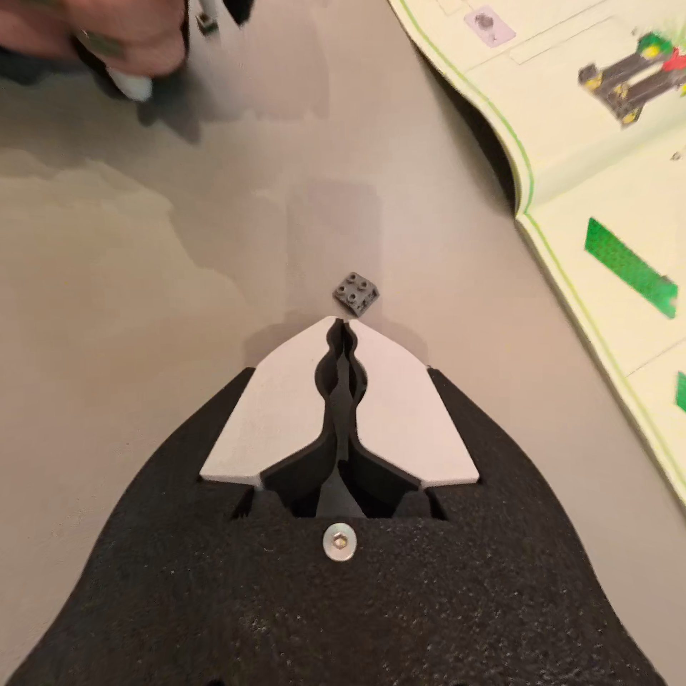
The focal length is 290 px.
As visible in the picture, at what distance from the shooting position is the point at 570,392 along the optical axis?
152 mm

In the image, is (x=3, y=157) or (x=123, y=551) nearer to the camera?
(x=123, y=551)

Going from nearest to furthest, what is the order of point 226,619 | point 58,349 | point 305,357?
point 226,619 → point 305,357 → point 58,349

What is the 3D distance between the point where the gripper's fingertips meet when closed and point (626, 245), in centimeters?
15.9

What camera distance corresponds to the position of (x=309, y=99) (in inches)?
5.89

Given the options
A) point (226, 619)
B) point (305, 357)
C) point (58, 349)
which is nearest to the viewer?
point (226, 619)

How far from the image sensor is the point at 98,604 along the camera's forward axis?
45mm

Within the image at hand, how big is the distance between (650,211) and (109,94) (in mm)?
288

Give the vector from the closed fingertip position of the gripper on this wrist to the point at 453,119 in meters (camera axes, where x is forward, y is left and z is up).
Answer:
(0.011, -0.059, 0.110)

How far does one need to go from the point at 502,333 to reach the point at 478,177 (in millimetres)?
84

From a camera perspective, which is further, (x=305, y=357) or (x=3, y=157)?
(x=3, y=157)

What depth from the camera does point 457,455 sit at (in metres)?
0.068

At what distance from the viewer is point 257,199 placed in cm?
14.6

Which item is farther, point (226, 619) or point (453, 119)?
point (453, 119)

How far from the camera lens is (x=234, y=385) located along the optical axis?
0.288ft

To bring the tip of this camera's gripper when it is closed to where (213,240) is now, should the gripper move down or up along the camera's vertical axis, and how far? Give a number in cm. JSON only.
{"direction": "up", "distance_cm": 4.2}

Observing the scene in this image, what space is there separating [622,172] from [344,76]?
15.8cm

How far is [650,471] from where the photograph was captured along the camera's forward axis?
0.153 meters

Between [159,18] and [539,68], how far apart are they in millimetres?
171

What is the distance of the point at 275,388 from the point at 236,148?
0.132 metres

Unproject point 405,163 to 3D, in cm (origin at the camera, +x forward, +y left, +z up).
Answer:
(15.2, -3.3, 9.5)

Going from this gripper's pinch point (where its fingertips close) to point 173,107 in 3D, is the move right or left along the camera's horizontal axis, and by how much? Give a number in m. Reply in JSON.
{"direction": "left", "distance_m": 0.085}

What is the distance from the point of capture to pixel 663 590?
15.0 centimetres

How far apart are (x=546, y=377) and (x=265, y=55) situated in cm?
22.3

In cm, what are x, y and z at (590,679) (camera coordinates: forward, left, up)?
(3.7, -3.2, -4.3)

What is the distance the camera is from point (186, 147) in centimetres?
14.5

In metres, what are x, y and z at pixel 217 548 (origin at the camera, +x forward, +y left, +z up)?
(0.048, 0.021, -0.034)
